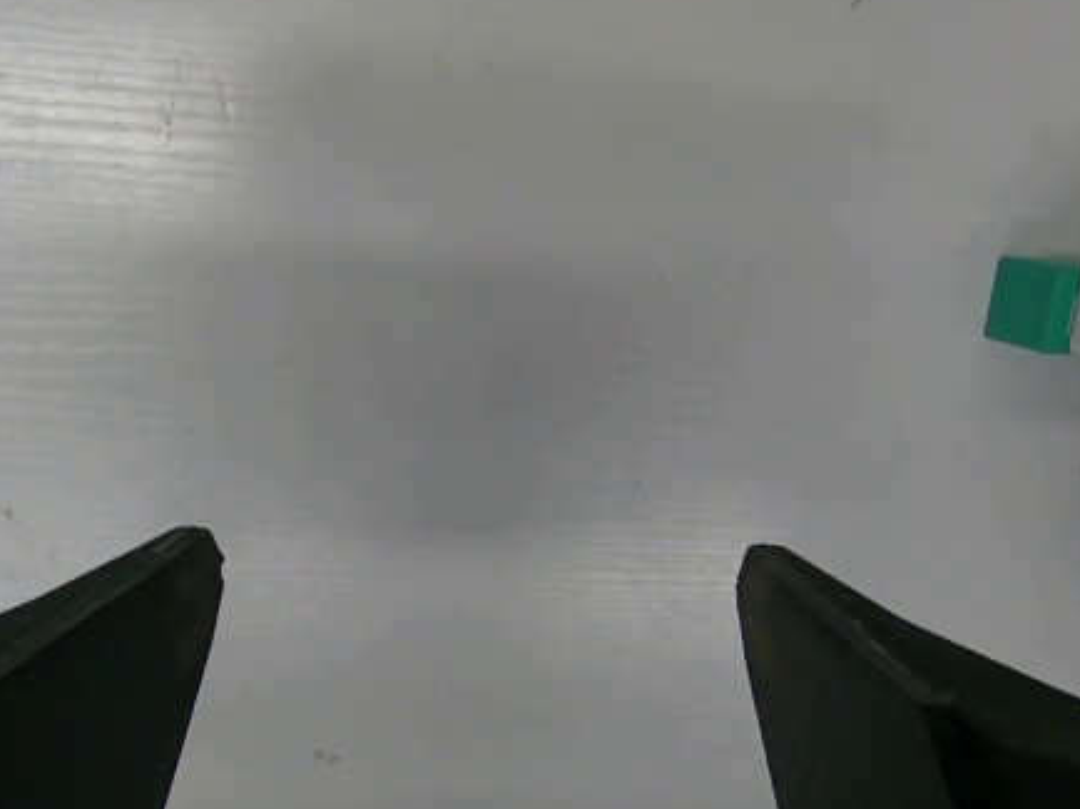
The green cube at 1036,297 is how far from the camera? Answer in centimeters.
roughly 32.9 cm
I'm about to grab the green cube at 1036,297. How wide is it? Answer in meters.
roughly 0.029 m
